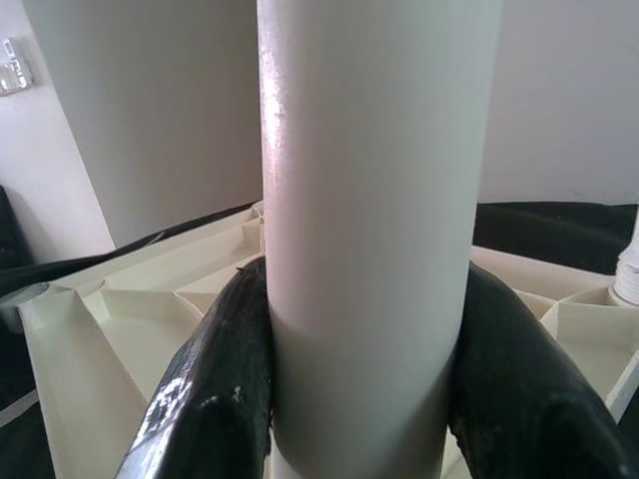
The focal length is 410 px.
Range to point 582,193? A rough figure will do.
44 cm
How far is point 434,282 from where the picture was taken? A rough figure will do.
6 cm
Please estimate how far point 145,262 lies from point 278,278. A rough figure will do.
41 cm
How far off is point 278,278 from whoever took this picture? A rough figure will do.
7 cm
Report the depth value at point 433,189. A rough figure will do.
6 cm
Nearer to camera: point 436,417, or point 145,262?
point 436,417
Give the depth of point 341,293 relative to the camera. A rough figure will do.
6 cm
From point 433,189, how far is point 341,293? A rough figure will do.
2 cm
